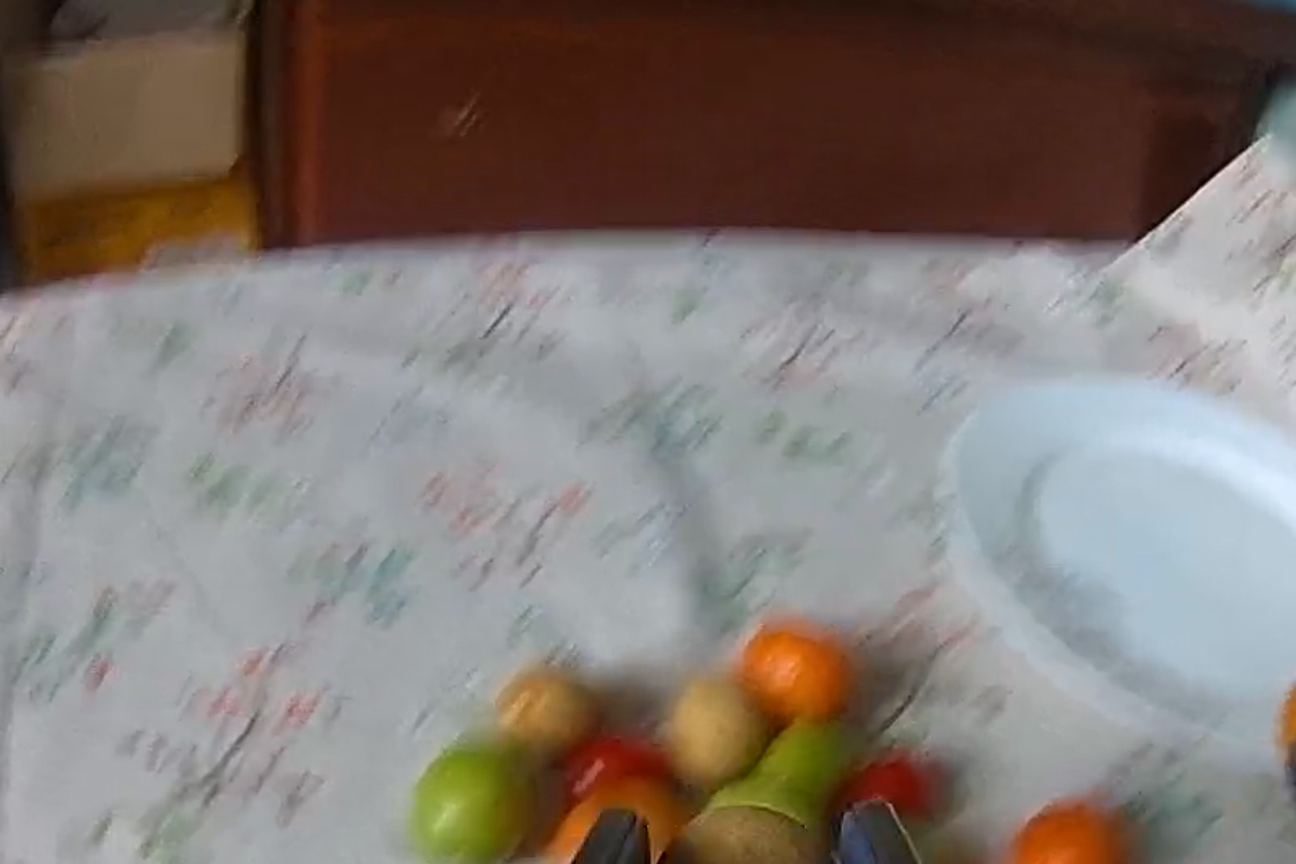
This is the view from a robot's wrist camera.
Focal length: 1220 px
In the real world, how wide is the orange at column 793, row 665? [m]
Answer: 0.032
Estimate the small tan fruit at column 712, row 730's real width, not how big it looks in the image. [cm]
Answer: 2.6
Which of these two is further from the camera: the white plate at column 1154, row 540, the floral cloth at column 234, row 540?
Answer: white plate
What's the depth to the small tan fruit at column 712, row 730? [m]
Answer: 0.313
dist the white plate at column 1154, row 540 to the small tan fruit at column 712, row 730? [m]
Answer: 0.207
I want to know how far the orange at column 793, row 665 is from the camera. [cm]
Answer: 33.1
